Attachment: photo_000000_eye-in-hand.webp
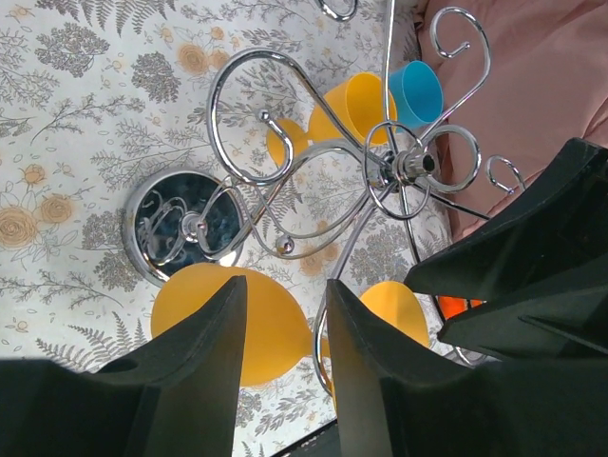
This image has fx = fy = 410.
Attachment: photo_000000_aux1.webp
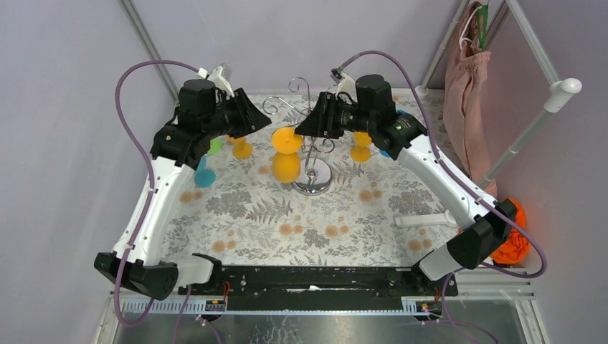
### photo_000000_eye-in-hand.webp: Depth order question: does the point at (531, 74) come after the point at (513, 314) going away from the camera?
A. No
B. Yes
B

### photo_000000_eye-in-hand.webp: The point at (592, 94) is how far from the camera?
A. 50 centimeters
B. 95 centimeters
A

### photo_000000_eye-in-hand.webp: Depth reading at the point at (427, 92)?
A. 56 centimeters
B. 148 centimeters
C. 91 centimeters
A

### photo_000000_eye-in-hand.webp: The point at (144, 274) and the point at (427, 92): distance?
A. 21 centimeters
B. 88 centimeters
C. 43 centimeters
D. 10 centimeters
C

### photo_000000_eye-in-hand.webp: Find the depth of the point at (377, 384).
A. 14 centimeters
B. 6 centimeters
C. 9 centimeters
B

